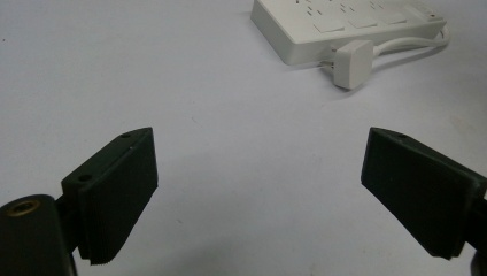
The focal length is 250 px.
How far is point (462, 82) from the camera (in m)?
0.264
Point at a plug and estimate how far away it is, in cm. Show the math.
Position in the image: (354, 55)
Edge pixels: (353, 41), (353, 87)
Span in the image = 87 - 41 = 46 px
Real span ≈ 3.8 cm
Depth = focal length × real span / span in the image = 250 × 3.8 / 46 = 20.7 cm
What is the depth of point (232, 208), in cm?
14.7
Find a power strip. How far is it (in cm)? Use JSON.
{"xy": [308, 28], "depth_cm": 23.5}
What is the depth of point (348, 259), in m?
0.140
